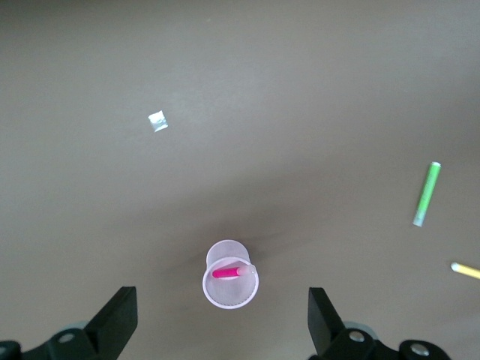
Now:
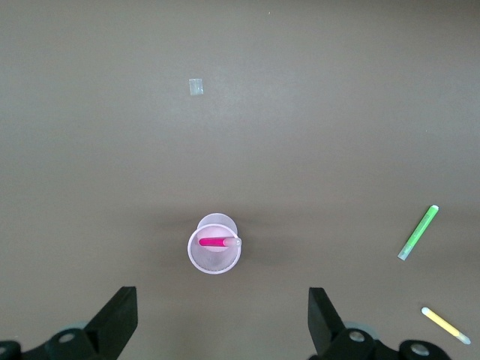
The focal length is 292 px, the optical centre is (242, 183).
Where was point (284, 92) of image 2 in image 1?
[250, 97]
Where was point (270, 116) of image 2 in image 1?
[244, 127]
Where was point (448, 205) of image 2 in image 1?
[449, 158]
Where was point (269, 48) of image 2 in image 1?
[221, 57]
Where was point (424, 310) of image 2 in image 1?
[453, 266]
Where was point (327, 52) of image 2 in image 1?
[281, 42]
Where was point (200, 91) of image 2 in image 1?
[164, 125]
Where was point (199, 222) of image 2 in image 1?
[207, 255]
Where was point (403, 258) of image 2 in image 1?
[419, 224]
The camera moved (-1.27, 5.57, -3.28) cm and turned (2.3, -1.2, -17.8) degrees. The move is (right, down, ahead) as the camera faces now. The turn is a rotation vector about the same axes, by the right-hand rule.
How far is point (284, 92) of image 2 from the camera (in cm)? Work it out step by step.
In image 1: (250, 97)
Lens distortion: small
With the camera's turn undone = (250, 97) rotated by (-2.3, 1.2, 17.8) degrees = (280, 117)
Parallax in y = 117 - 92 = 25 px
Pixels from centre = 117 - 183 = -66 px
Depth = (focal length * move down - pixels from centre * move ahead) / parallax = (292 * 5.57 - (-66) * (-3.28)) / 25 = (1626.44 - 216.48) / 25 = 1409.96 / 25 = 56.4 cm
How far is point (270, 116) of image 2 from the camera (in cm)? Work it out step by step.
In image 1: (244, 127)
Lens distortion: small
With the camera's turn undone = (244, 127) rotated by (-2.3, 1.2, 17.8) degrees = (265, 143)
Parallax in y = 143 - 116 = 27 px
Pixels from centre = 143 - 183 = -40 px
Depth = (focal length * move down - pixels from centre * move ahead) / parallax = (292 * 5.57 - (-40) * (-3.28)) / 27 = (1626.44 - 131.2) / 27 = 1495.24 / 27 = 55.4 cm
